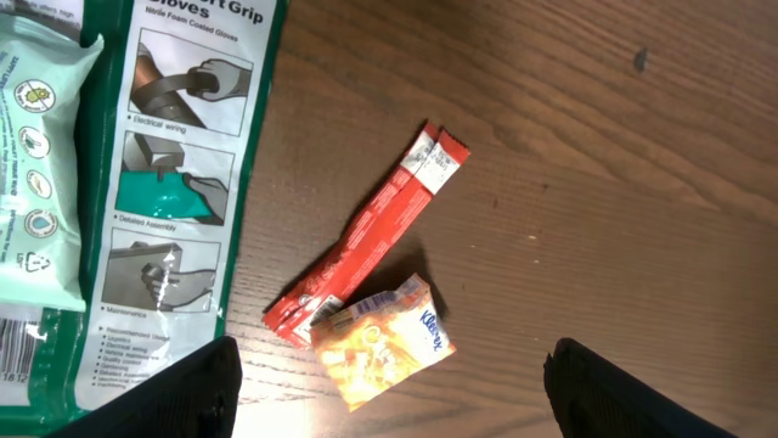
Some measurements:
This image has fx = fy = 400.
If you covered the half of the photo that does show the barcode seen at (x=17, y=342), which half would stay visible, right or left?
Right

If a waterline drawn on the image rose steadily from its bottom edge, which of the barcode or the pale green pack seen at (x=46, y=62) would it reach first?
The barcode

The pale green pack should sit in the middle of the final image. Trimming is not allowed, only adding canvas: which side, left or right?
Left

